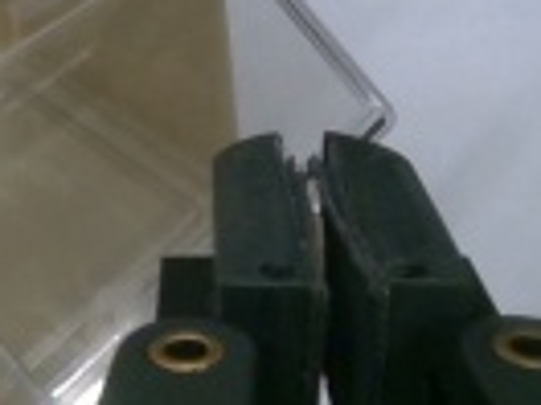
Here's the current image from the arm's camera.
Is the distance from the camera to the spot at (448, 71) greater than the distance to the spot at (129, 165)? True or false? true
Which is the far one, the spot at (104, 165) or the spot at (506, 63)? the spot at (506, 63)
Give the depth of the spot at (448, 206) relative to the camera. around 348 mm
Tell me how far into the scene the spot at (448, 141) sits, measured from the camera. around 372 mm
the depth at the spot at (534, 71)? around 409 mm
